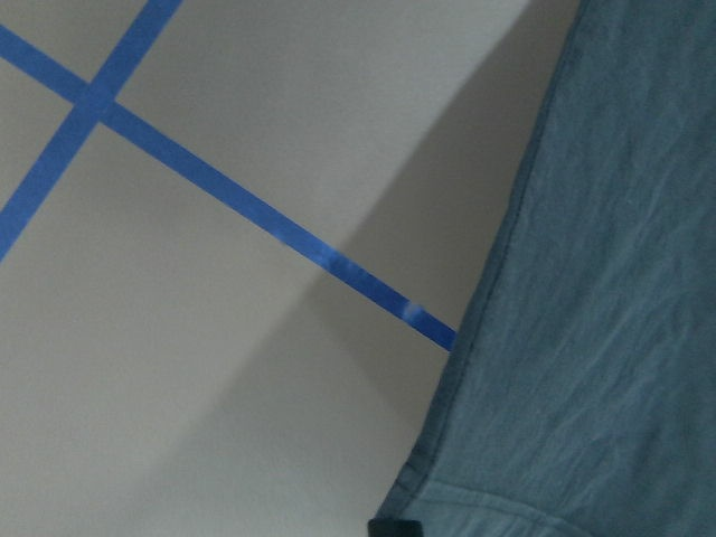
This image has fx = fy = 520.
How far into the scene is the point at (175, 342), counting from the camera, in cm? The point at (175, 342) sits about 22.3 centimeters away.
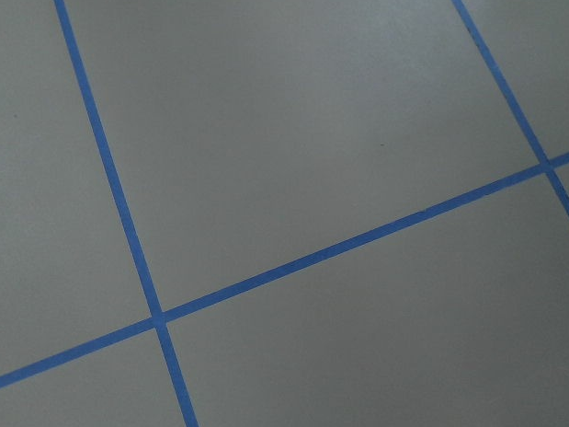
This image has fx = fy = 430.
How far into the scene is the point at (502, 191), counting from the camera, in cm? The point at (502, 191) sits about 41.8 centimeters away.
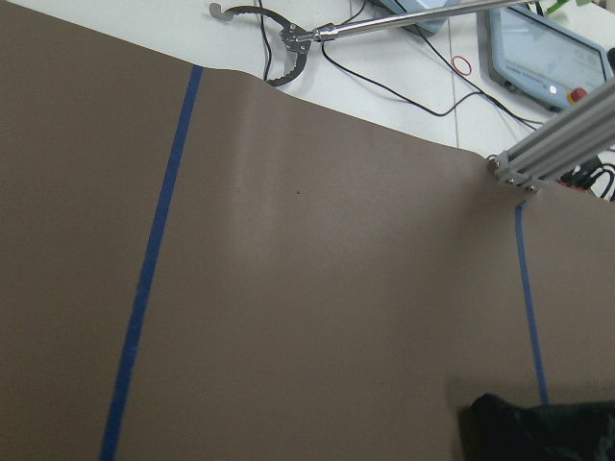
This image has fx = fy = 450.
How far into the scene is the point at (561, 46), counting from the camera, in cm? The point at (561, 46) sits about 89.7 centimeters away.
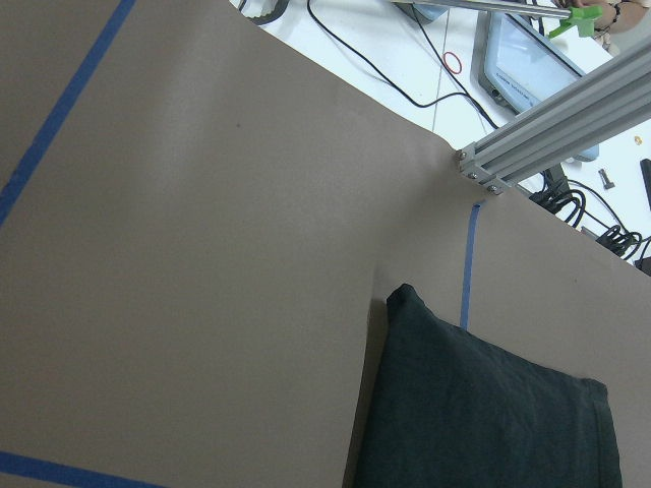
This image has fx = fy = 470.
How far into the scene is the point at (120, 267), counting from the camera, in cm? The point at (120, 267) sits about 32.7 centimeters away.
